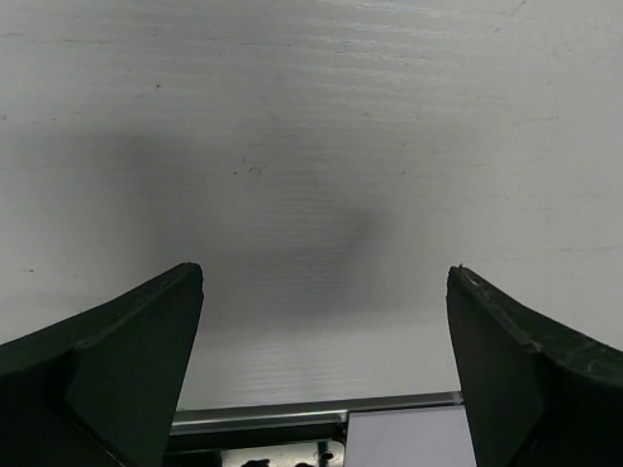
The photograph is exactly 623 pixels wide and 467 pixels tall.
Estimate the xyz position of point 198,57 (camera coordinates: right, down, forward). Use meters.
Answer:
(-0.036, -0.056, 0.157)

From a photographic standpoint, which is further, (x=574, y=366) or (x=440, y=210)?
(x=440, y=210)

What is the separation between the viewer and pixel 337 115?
0.172 m

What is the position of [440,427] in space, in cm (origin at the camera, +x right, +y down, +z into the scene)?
(7.2, 10.8, 27.5)

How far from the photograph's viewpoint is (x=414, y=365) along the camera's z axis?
249 mm

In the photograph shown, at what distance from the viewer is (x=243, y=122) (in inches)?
6.71

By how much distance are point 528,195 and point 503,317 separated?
0.376 ft

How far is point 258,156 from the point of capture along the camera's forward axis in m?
0.178

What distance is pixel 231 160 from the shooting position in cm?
17.8

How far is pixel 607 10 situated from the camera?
0.517 ft

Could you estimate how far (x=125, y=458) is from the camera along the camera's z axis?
10.3cm

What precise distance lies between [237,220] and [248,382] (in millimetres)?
93

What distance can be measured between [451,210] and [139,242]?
12.3 cm

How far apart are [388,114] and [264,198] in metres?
0.055

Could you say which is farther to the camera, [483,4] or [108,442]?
[483,4]

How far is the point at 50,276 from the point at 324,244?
4.27 inches

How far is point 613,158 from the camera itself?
7.49 inches

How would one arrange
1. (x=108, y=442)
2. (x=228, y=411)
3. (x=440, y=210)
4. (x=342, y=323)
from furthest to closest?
1. (x=228, y=411)
2. (x=342, y=323)
3. (x=440, y=210)
4. (x=108, y=442)

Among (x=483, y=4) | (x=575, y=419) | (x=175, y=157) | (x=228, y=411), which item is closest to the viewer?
(x=575, y=419)

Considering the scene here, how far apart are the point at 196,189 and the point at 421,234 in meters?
0.091

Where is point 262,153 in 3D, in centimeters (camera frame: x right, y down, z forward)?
(-1.7, -2.8, 17.7)

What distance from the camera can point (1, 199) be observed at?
18.0 centimetres
